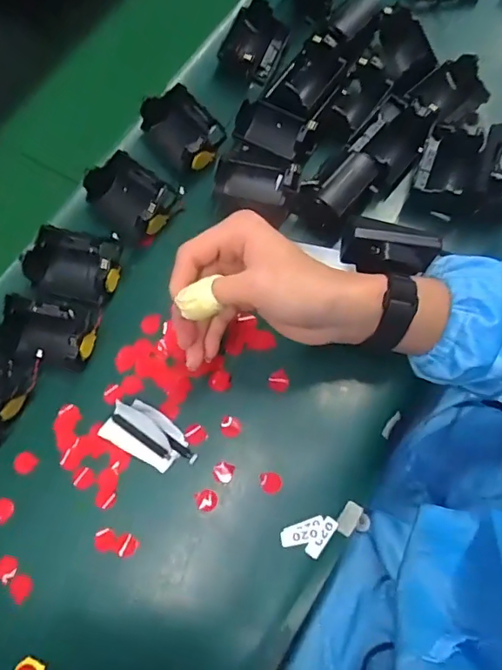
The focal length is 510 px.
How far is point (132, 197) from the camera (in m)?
0.434
